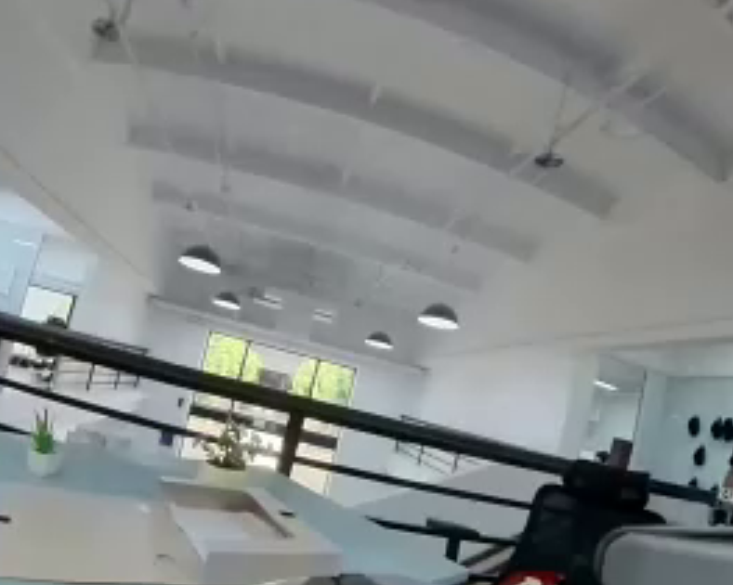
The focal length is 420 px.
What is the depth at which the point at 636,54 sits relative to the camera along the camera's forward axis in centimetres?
282.8

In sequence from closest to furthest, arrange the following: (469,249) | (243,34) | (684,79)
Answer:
1. (684,79)
2. (243,34)
3. (469,249)

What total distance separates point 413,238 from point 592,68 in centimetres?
383.5

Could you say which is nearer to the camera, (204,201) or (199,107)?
(199,107)

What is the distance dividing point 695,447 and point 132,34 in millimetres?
8059

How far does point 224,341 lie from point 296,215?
2443mm

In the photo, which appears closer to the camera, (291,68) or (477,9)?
(477,9)

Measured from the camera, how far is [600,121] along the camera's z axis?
3.592 meters

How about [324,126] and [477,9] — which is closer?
[477,9]

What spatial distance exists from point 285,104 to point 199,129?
1.445 metres

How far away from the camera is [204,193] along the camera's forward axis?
6.592m

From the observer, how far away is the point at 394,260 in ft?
22.878

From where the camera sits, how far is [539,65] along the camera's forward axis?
3035mm

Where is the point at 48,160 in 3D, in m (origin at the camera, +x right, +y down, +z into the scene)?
(-3.317, -1.561, 3.857)

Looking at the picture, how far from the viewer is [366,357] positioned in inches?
296.14

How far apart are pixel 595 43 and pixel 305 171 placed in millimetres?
3746

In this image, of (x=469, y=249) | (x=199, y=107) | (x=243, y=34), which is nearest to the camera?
(x=243, y=34)

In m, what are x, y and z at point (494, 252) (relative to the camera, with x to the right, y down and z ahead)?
(1.925, -0.638, 6.370)

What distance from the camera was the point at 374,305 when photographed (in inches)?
300.39

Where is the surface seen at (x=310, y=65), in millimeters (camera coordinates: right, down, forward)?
(-504, -2210, 3961)

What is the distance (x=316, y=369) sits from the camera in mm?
7181

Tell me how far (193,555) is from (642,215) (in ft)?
17.786

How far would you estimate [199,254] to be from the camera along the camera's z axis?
5007 mm
